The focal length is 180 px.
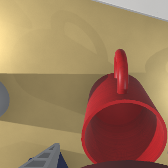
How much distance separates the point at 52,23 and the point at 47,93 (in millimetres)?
91

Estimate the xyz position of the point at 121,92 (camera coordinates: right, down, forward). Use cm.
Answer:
(3.4, 0.8, 16.3)

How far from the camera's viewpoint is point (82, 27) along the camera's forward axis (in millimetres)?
225

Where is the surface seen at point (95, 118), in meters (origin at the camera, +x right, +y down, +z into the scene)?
(0.016, 0.046, 0.246)

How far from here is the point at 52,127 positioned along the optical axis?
0.894 feet

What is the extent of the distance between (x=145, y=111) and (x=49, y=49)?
145 millimetres

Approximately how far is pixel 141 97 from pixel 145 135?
0.202 ft

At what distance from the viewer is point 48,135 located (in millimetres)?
277

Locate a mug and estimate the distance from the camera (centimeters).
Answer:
(122, 120), 25.4 centimeters

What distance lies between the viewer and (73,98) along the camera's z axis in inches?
10.05

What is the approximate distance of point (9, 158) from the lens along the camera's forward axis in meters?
0.30

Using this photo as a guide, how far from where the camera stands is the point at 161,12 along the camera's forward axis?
0.19 meters

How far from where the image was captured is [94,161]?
175 mm

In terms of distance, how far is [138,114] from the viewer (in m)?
0.25

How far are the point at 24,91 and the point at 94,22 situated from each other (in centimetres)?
13.0
